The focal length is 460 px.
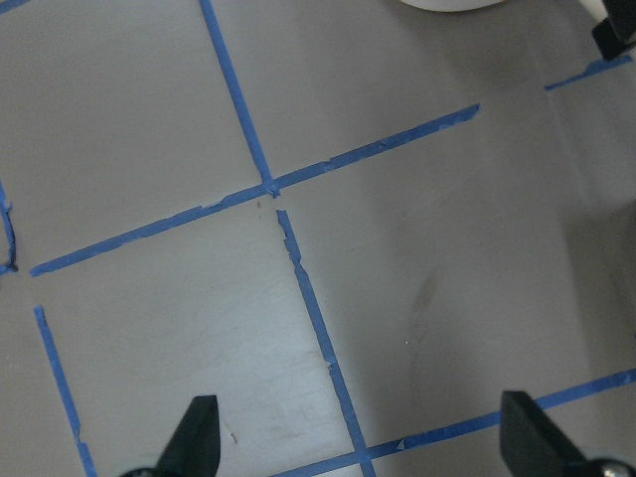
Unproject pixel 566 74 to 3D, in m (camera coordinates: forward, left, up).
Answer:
(0.366, -0.196, 0.132)

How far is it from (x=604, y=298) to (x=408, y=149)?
0.194 metres

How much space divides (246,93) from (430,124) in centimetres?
15.7

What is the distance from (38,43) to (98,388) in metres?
0.316

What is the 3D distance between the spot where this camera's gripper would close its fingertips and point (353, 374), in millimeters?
231

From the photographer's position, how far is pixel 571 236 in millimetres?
365

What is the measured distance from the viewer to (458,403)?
0.375 meters

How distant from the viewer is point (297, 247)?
390 millimetres

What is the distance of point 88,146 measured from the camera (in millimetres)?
411

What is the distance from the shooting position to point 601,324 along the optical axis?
0.362 meters

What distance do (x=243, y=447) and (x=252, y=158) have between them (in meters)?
0.247

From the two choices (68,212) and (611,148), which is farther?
(68,212)

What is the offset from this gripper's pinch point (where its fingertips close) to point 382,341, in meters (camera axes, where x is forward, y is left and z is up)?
(0.222, -0.038, -0.026)

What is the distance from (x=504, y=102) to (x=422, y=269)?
15.0cm

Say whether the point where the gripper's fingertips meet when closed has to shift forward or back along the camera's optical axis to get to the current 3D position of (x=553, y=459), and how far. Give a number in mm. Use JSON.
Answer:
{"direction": "back", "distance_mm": 48}

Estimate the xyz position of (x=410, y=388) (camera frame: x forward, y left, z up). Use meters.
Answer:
(0.379, -0.074, -0.122)

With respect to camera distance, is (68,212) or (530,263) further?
(68,212)

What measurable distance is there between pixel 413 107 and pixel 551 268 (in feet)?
0.558

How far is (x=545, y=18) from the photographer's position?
0.367 metres

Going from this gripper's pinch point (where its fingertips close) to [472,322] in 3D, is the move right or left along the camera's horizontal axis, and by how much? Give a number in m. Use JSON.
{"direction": "right", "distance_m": 0.111}

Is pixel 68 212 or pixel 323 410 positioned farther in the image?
pixel 68 212

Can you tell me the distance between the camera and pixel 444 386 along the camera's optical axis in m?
0.376

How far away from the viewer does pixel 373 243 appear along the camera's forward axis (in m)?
0.383

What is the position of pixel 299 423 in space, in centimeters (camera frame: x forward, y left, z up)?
(38.9, 1.8, -15.5)

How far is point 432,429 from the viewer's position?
377 mm
